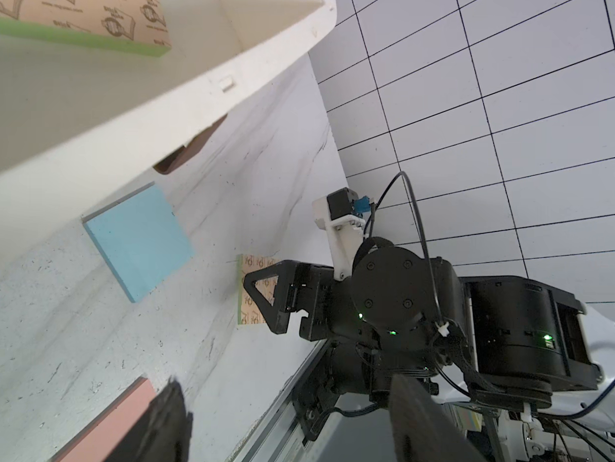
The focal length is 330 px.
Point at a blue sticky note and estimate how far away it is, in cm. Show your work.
Position in the image: (135, 232)
Endpoints: (118, 200), (164, 278)
Size in the image = √((164 − 118)² + (278 − 200)²) = 91 px
Physical size ≈ 8.1 cm
Depth = focal length × physical size ÷ size in the image = 330 × 8.1 ÷ 91 = 29.4 cm
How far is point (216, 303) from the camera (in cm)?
36.8
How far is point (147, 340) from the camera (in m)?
0.301
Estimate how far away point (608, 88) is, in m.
0.481
